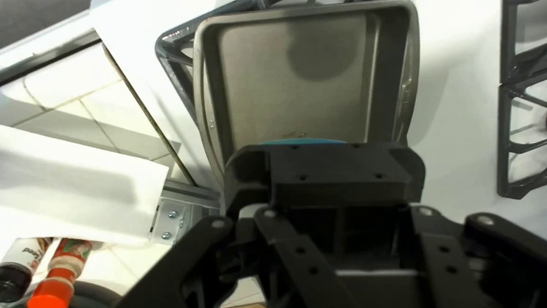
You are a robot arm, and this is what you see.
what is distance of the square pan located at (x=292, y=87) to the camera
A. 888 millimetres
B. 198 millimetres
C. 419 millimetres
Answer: C. 419 millimetres
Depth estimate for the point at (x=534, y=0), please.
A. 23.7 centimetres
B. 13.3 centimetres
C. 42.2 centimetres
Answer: C. 42.2 centimetres
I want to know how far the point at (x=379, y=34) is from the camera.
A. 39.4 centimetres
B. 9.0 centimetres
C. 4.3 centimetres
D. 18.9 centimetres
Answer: A. 39.4 centimetres
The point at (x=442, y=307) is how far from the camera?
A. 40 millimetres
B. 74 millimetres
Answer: B. 74 millimetres
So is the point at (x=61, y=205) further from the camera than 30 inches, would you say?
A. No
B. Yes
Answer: A. No
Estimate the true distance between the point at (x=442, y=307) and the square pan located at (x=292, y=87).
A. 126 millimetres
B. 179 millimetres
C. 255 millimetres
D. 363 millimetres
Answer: D. 363 millimetres
